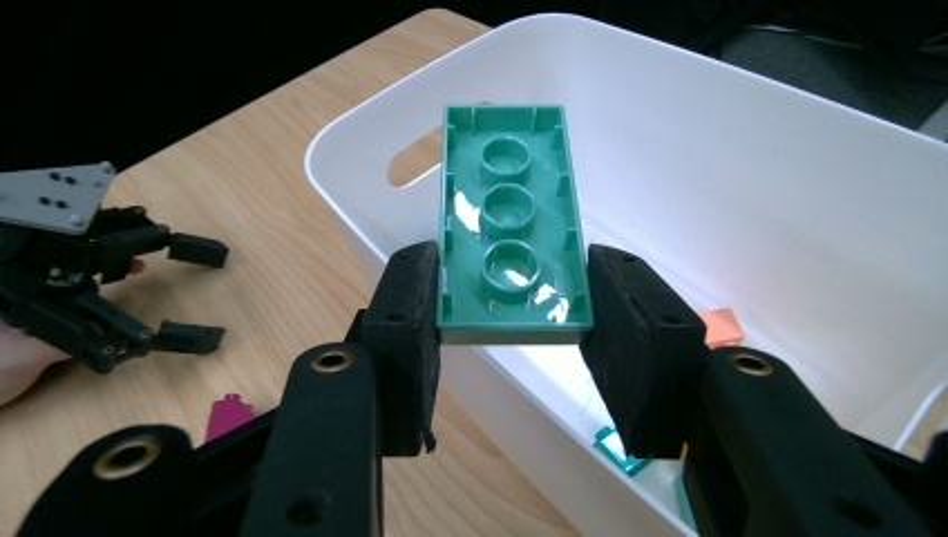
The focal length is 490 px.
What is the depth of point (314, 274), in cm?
37.7
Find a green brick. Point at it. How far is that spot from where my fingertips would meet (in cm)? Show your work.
Where the fingertips would meet: at (511, 296), depth ≈ 11.2 cm
Green brick: at (510, 238), depth ≈ 11.2 cm
Ahead = object depth - fingertip depth = 11.2 - 11.2 = 0.0 cm
Right of the fingertips ≈ 0.0 cm
Down from the fingertips ≈ -1.3 cm
Straight-line distance = sqrt(ahead^2 + right^2 + down^2) = sqrt(0.0^2 + 0.0^2 + (-1.3)^2) = 1.3 cm
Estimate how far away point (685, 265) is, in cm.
31.3
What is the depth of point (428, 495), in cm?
26.7
